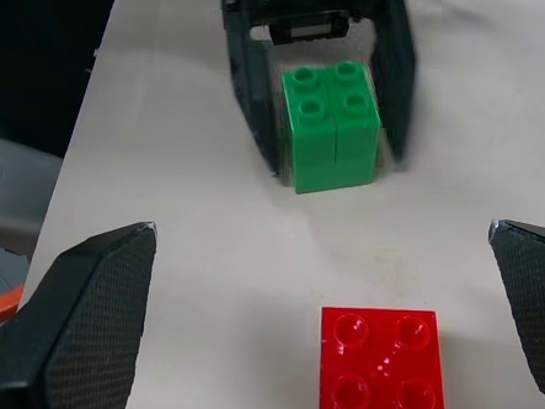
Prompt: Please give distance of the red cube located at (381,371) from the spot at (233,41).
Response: approx. 13.0 cm

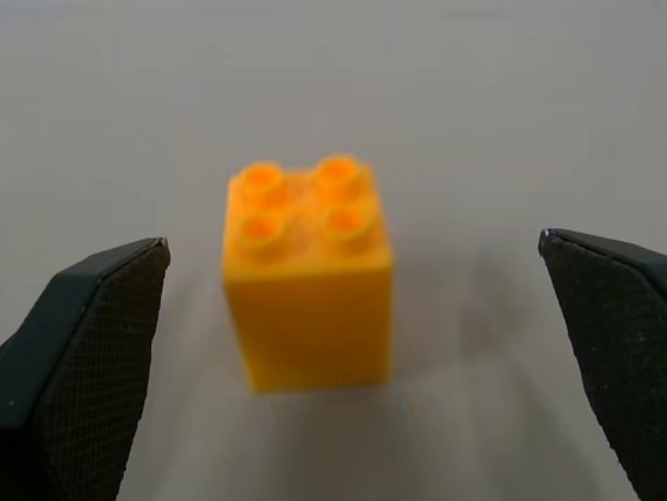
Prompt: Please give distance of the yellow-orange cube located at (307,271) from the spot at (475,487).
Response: approx. 5.1 cm

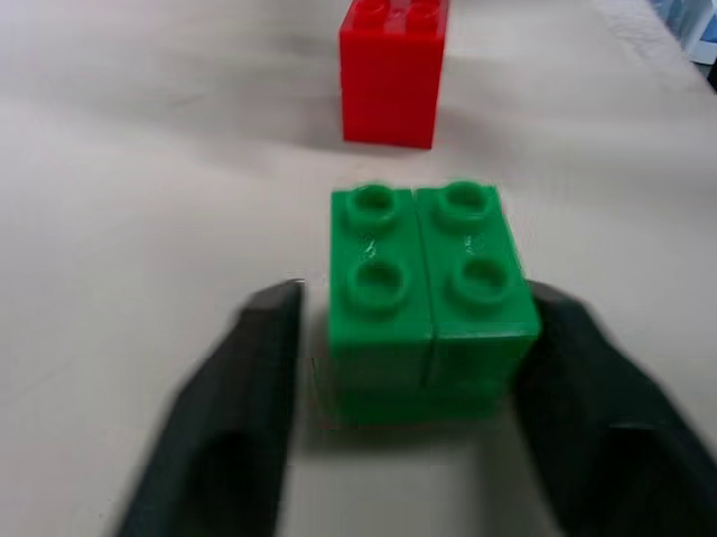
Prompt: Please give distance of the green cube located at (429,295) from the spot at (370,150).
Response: approx. 8.7 cm

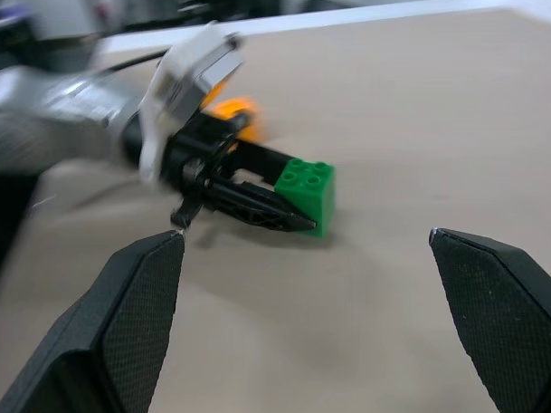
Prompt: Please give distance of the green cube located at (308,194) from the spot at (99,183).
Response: approx. 19.9 cm

